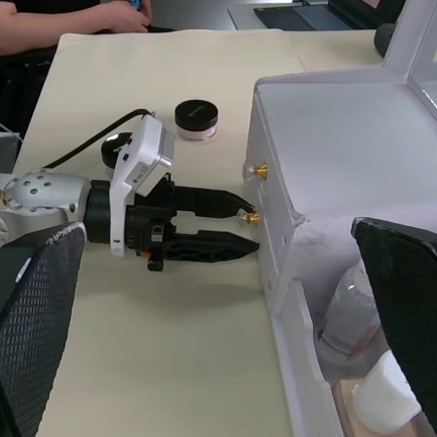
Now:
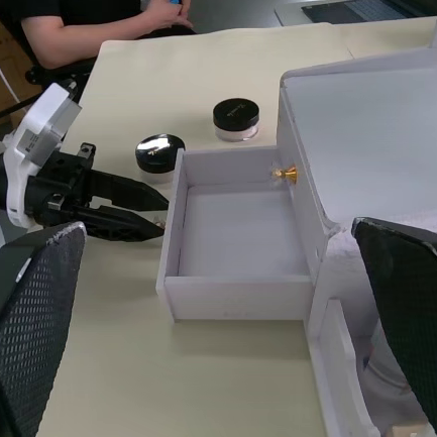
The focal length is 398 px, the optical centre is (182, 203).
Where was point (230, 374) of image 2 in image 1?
[202, 351]
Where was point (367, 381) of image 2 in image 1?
[321, 351]
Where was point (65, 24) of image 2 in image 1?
[18, 11]
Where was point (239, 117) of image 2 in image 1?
[200, 118]
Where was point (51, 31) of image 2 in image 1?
[4, 17]
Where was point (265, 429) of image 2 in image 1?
[235, 397]
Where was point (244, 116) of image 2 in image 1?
[204, 117]
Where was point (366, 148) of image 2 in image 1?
[323, 150]
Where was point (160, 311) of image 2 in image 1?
[135, 296]
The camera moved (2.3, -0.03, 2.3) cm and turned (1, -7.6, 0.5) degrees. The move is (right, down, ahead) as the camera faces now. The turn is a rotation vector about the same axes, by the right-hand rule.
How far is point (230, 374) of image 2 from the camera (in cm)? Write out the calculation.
In image 1: (202, 351)
Lens distortion: small
Without the rotation = (202, 351) rotated by (-1, 7.6, -0.5) degrees = (257, 361)
Disparity in x = 257 − 230 = 27 px
Pixels from centre = 257 − 182 = 75 px
Depth = (focal length × move right − pixels from centre × move ahead) / disparity = (398 × 2.3 − 75 × 2.3) / 27 = (915.4 − 172.5) / 27 = 742.9 / 27 = 27.5 cm
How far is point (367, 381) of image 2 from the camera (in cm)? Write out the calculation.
In image 1: (321, 351)
Lens distortion: small
Without the rotation = (321, 351) rotated by (-1, 7.6, -0.5) degrees = (386, 366)
Disparity in x = 386 − 367 = 19 px
Pixels from centre = 386 − 182 = 204 px
Depth = (focal length × move right − pixels from centre × move ahead) / disparity = (398 × 2.3 − 204 × 2.3) / 19 = (915.4 − 469.2) / 19 = 446.2 / 19 = 23.5 cm
